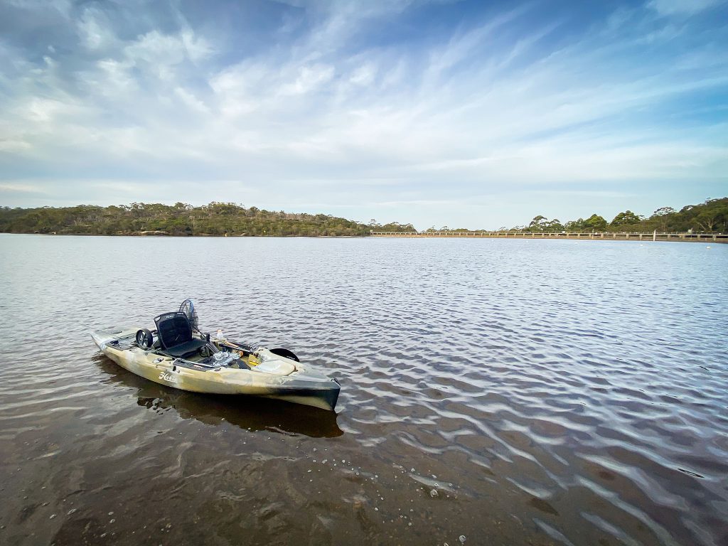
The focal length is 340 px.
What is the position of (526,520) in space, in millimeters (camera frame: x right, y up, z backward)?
(2690, -4091, -5633)

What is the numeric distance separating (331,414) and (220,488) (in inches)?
128

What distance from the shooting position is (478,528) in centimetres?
548

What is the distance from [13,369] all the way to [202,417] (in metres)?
8.28

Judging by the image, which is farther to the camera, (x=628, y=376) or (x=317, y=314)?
(x=317, y=314)

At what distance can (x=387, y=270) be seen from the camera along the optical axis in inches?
1663

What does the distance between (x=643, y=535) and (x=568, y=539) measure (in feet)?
4.03

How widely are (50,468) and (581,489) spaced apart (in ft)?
34.4

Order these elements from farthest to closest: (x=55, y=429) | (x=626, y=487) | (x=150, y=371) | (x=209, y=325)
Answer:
(x=209, y=325) > (x=150, y=371) > (x=55, y=429) > (x=626, y=487)

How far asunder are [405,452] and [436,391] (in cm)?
308

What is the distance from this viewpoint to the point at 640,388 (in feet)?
33.8

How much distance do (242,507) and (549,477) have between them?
228 inches

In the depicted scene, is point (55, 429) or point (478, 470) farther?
point (55, 429)

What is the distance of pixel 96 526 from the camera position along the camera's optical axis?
5.58 metres

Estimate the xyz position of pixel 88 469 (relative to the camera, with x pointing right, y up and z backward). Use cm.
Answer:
(-561, -400, -693)

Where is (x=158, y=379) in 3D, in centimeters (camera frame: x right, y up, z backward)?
(-634, -331, -1052)

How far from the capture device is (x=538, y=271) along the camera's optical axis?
41688 mm

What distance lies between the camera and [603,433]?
26.5ft

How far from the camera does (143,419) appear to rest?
8938 millimetres

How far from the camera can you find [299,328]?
54.1ft

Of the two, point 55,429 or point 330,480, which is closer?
point 330,480

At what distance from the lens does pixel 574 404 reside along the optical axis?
30.9 ft

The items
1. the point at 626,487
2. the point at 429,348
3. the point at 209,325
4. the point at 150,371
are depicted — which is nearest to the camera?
the point at 626,487
